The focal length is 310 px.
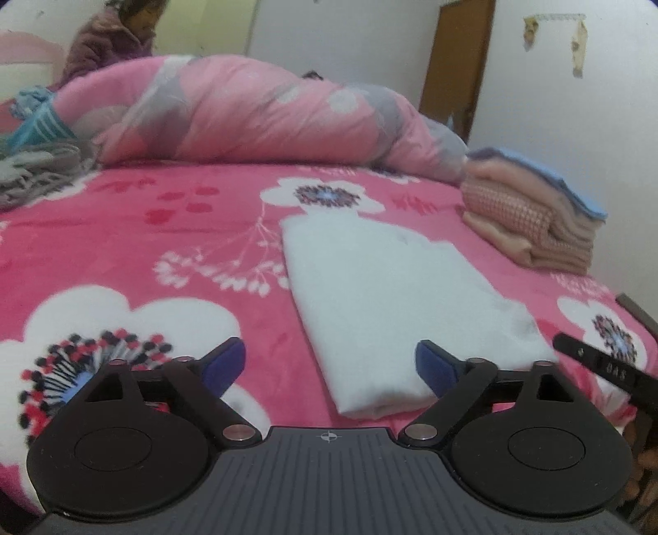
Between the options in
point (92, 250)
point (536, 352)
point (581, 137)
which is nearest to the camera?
point (536, 352)

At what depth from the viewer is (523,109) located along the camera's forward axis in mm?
1350

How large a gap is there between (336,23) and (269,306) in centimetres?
243.0

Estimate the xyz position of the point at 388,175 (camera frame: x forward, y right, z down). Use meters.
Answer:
(0.887, 0.163, -0.298)

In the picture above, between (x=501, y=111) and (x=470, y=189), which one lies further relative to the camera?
(x=501, y=111)

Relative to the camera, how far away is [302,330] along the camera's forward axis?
242 millimetres

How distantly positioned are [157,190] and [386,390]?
0.508 metres

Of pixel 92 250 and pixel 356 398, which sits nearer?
pixel 356 398

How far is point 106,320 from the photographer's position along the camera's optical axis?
0.641 feet

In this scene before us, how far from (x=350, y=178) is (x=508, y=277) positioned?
462 millimetres

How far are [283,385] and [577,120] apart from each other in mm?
1697

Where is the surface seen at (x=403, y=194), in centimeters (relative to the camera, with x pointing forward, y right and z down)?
(72.1, 16.9, -19.4)

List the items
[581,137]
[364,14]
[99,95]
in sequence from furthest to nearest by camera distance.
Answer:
[364,14], [581,137], [99,95]

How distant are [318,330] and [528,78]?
1.935 metres

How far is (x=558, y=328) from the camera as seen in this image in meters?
0.309

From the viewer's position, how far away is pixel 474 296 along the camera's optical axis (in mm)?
298

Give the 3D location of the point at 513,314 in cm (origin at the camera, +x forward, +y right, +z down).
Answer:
(27.3, 18.1, 4.0)

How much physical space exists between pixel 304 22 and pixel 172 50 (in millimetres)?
985

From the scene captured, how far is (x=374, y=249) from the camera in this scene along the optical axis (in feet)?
1.171

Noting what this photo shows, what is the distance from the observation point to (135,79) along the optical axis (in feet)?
1.602

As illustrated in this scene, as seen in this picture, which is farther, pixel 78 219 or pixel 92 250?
pixel 78 219

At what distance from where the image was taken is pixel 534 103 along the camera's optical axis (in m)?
1.259

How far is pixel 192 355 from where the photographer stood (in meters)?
0.193
